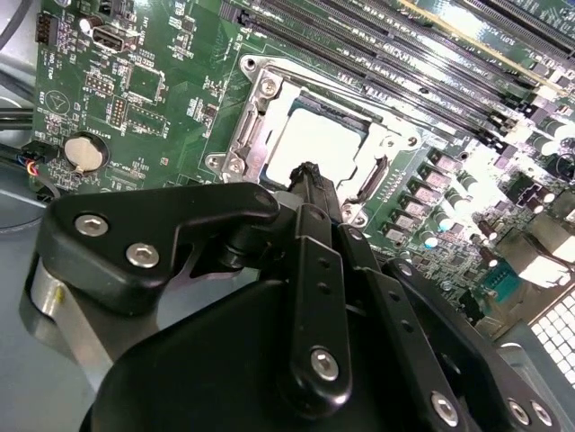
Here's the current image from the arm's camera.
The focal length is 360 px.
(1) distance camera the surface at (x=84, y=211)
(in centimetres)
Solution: 7.6 cm
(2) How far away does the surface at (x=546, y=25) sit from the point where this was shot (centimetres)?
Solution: 16.1 cm
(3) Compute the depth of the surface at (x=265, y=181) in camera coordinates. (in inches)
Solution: 7.9 in
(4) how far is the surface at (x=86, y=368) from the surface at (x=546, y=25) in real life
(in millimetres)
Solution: 217 mm
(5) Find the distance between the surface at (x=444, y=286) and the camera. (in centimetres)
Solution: 24.7 cm
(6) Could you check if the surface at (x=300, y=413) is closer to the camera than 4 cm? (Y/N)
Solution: N
